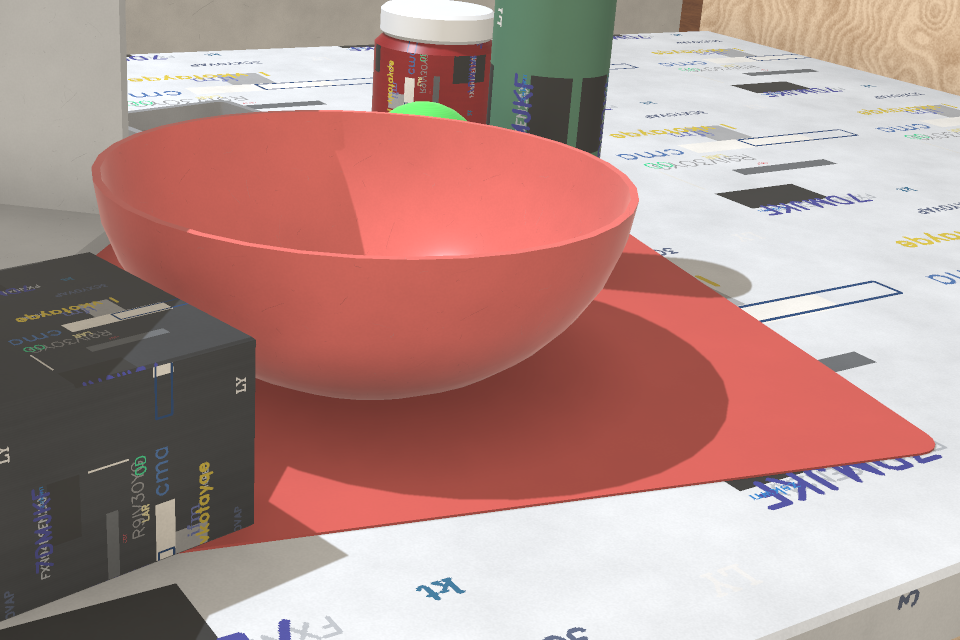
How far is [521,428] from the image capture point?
1.526ft

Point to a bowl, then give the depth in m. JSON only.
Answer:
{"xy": [373, 211], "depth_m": 0.581}

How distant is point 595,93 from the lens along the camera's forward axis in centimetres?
58.4

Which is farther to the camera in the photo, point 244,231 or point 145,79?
point 145,79

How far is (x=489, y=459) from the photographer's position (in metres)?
0.44

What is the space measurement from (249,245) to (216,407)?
0.06 metres

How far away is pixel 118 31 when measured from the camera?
1.960ft

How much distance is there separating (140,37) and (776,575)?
0.85m

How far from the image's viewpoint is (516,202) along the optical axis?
22.22 inches

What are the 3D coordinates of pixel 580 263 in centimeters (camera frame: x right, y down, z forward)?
(3.3, -1.8, 43.7)

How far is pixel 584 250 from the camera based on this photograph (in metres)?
0.44

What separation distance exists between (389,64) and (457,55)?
38 mm

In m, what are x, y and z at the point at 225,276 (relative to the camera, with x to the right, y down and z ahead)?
(-0.078, -0.013, 0.411)

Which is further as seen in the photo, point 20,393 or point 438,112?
point 438,112

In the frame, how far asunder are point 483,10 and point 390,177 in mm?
181

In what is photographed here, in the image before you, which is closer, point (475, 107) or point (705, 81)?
point (475, 107)

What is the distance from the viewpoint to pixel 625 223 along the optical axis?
459 millimetres

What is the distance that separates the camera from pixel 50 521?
0.34 metres
